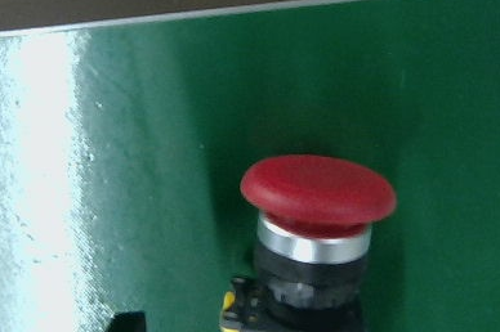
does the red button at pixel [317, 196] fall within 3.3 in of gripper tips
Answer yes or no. Yes.
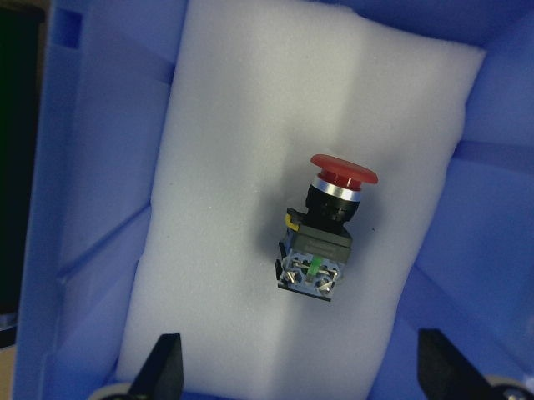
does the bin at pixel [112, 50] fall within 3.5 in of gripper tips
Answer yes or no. No.
